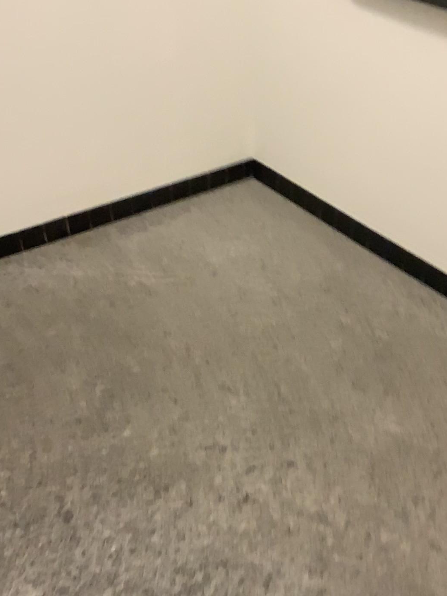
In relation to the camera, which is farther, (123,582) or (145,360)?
(145,360)

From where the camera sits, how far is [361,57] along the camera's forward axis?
2.44 metres

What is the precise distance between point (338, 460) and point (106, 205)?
156 cm

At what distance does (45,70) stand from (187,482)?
5.08 feet

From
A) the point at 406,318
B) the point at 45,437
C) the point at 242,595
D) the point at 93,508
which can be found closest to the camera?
the point at 242,595

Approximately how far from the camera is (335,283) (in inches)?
102

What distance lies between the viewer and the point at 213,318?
2434 mm

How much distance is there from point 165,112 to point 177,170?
28cm

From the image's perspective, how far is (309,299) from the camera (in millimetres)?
2512

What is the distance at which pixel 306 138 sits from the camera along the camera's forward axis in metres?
2.85

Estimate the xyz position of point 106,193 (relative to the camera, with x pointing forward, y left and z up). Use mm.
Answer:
(2906, 486, 438)

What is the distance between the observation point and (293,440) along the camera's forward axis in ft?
6.46

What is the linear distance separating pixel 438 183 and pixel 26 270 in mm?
1565

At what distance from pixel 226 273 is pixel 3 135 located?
37.3 inches

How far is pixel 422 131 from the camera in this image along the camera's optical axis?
232 cm

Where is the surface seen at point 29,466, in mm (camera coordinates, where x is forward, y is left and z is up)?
(1915, 538, -469)

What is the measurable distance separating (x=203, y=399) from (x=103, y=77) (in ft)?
4.32

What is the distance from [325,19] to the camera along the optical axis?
251 centimetres

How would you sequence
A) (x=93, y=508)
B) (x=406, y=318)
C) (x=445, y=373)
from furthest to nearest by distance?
(x=406, y=318)
(x=445, y=373)
(x=93, y=508)

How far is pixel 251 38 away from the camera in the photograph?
2869 mm

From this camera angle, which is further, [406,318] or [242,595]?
[406,318]

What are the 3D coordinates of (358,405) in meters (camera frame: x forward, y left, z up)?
(2.07, -0.41, -0.33)

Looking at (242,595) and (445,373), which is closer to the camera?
(242,595)
